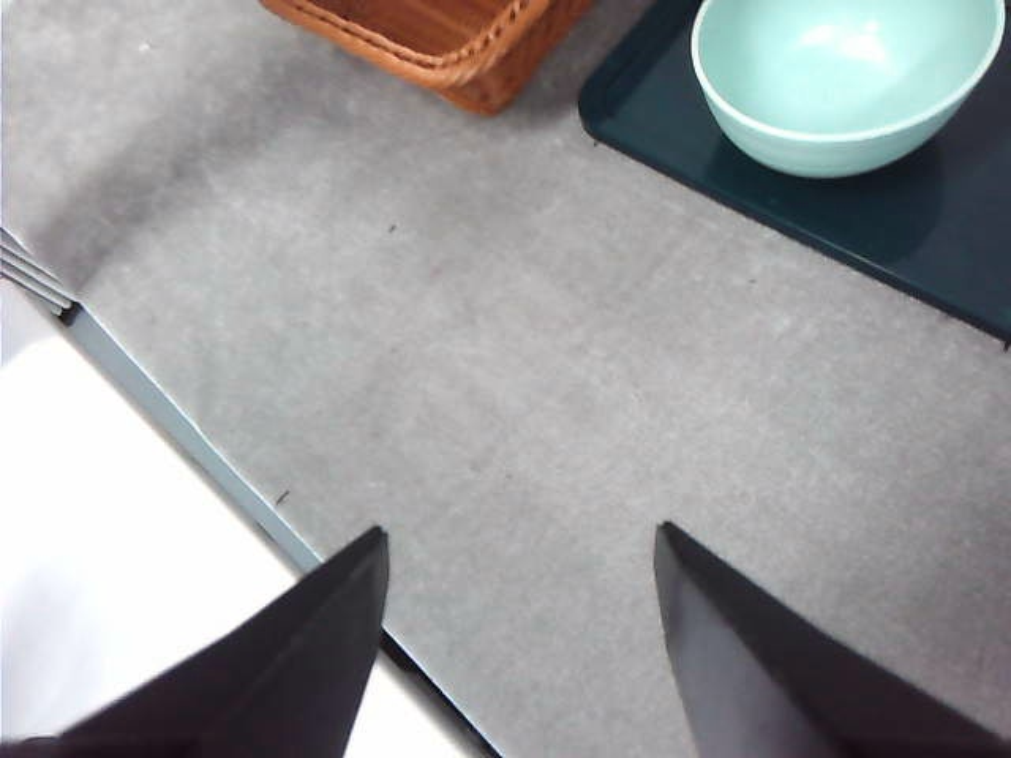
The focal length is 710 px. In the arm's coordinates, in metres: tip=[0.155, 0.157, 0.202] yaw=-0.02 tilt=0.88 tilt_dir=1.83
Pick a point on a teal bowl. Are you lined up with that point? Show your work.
Teal bowl: at (826, 87)
Going straight down, the gripper lands at: (667, 654)
Offset right in the picture ≈ 0.102 m
Offset up in the picture ≈ 0.259 m
Picture right, in the arm's axes = (cos(yaw), sin(yaw)) = (cos(-0.02), sin(-0.02)) = (1.000, -0.020)
Picture up, in the arm's axes = (-sin(yaw), cos(yaw)) = (0.020, 1.000)
Move = offset right × picture right + offset up × picture up = 0.102 × (1.000, -0.020) + 0.259 × (0.020, 1.000) = (0.107, 0.257) m
New position = tip + move = (0.155, 0.157) + (0.107, 0.257) = (0.262, 0.414) m
Length of the move = √(0.107² + 0.257²) = 0.278 m
Lined up (within 0.02 m)? 0.278 ≥ 0.02, so no
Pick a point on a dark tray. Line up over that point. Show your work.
Dark tray: at (921, 225)
Going straight down, the gripper lands at: (667, 654)
Offset right in the picture ≈ 0.127 m
Offset up in the picture ≈ 0.175 m
Picture right, in the arm's axes = (cos(yaw), sin(yaw)) = (cos(-0.02), sin(-0.02)) = (1.000, -0.020)
Picture up, in the arm's axes = (-sin(yaw), cos(yaw)) = (0.020, 1.000)
Move = offset right × picture right + offset up × picture up = 0.127 × (1.000, -0.020) + 0.175 × (0.020, 1.000) = (0.131, 0.172) m
New position = tip + move = (0.155, 0.157) + (0.131, 0.172) = (0.286, 0.329) m
Length of the move = √(0.131² + 0.172²) = 0.216 m
Lined up already (within 0.02 m)? 0.216 ≥ 0.02, so no
